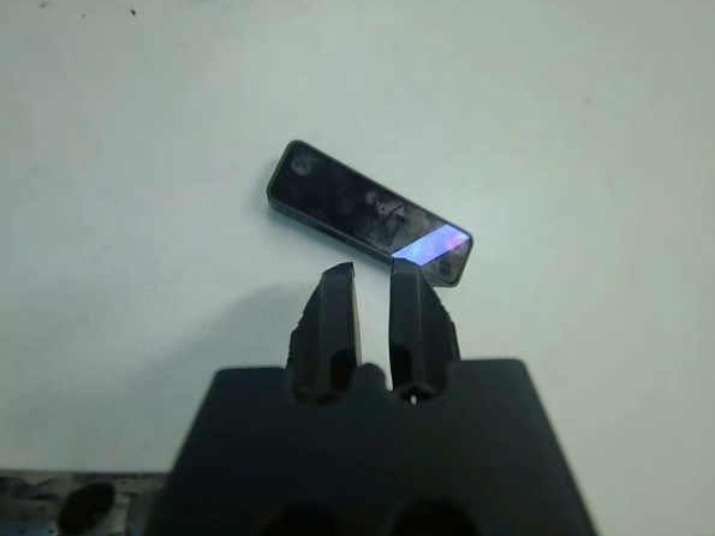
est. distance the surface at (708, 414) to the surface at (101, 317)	342mm
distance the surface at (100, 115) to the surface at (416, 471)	161mm
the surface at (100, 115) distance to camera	138mm
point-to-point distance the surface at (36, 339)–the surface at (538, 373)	215mm
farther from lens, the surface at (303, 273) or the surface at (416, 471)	the surface at (303, 273)
